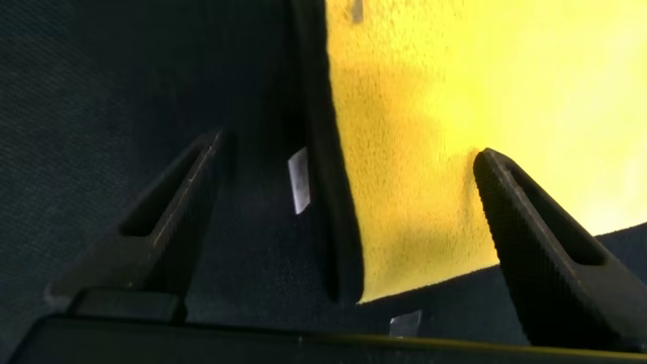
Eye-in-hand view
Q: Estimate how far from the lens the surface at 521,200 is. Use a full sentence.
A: In camera coordinates, the surface at 521,200 has a depth of 0.096 metres.
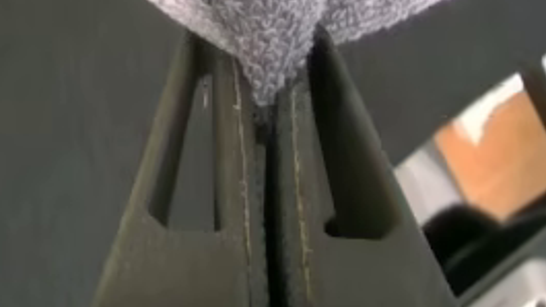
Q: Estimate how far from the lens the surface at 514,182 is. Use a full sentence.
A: In camera coordinates, the surface at 514,182 has a depth of 0.441 metres.
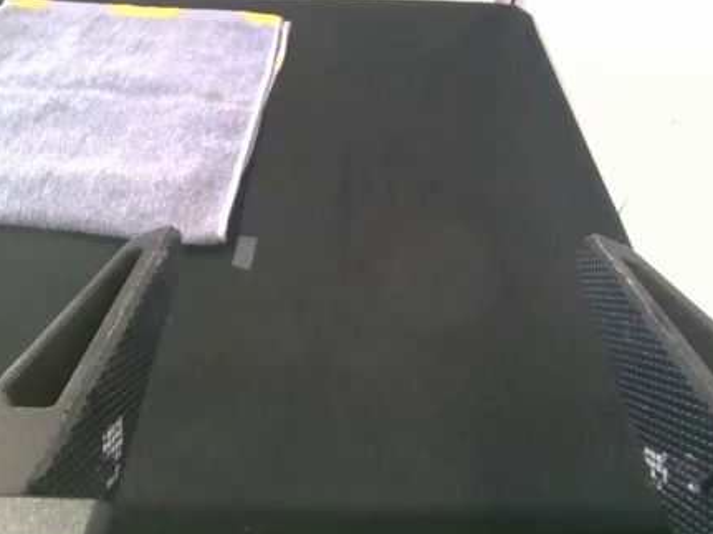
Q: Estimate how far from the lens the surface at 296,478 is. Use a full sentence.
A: In camera coordinates, the surface at 296,478 has a depth of 0.286 metres.
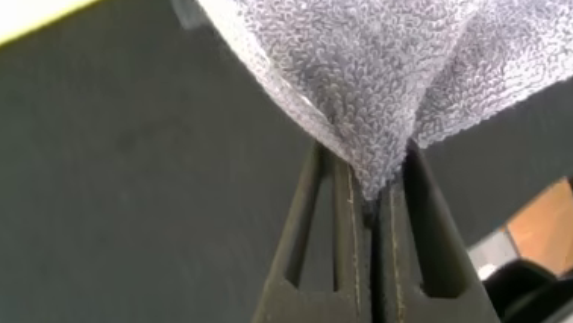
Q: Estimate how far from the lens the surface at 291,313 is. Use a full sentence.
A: In camera coordinates, the surface at 291,313 has a depth of 0.083 metres.
